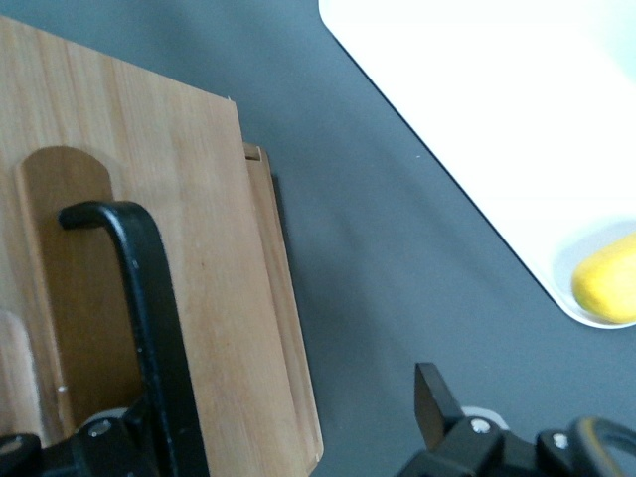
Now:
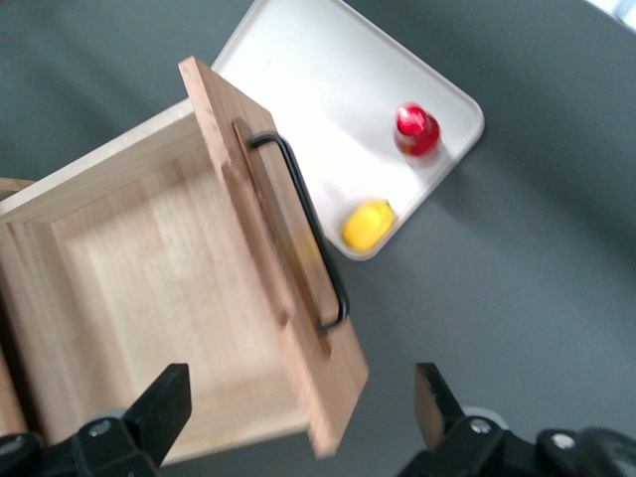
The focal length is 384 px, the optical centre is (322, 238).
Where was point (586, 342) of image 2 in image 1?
out of view
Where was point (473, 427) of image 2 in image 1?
on the gripper
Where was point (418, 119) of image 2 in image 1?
out of view
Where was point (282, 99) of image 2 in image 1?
out of view
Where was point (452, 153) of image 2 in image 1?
out of view
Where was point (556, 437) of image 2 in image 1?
on the gripper
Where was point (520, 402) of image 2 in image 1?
out of view
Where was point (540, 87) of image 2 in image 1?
out of view
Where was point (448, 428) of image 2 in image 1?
on the gripper
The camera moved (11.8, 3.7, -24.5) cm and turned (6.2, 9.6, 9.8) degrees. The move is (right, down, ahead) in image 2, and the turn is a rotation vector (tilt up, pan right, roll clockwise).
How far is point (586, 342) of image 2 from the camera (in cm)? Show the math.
In image 1: out of view, so can't triangulate
Estimated depth ≈ 49.6 cm
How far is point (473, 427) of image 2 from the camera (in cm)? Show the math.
In image 1: it moves with the camera, so can't triangulate
Estimated depth ≈ 9.4 cm
